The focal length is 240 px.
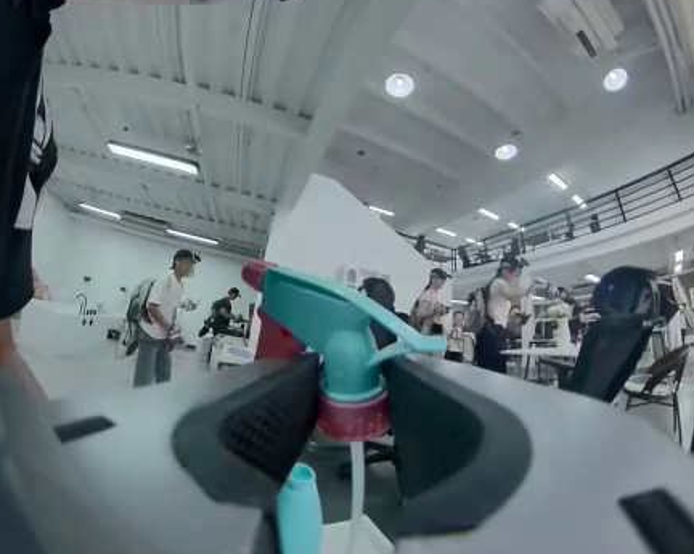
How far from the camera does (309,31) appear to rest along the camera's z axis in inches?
44.69

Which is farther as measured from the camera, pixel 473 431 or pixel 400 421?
pixel 400 421

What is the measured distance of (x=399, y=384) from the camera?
101 millimetres

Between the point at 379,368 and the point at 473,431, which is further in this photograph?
the point at 379,368

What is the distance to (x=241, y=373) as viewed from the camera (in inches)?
3.30

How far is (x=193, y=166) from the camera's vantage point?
2.30 meters

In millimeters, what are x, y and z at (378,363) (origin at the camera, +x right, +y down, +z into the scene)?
(13, 38, 105)

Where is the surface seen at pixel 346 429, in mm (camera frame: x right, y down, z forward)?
(-1, 69, 103)

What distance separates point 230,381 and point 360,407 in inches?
2.19

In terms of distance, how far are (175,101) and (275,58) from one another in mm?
980

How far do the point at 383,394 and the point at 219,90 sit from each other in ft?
8.31

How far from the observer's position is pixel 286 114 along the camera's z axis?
1.86m

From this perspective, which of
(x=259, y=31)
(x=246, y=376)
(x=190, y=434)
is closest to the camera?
(x=190, y=434)

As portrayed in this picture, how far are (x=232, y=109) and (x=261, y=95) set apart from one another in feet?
0.94

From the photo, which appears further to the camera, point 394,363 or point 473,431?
point 394,363

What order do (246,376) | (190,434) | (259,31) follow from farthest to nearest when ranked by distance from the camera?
(259,31)
(246,376)
(190,434)

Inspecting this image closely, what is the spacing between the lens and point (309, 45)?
49.04 inches

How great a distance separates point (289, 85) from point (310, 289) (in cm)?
220.1

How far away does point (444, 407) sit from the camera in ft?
0.25

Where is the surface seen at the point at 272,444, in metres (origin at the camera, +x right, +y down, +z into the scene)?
(-0.026, 0.061, 0.079)

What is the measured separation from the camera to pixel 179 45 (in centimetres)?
115.4

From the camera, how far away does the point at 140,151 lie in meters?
2.02

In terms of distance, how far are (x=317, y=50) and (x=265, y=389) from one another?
2.05 meters
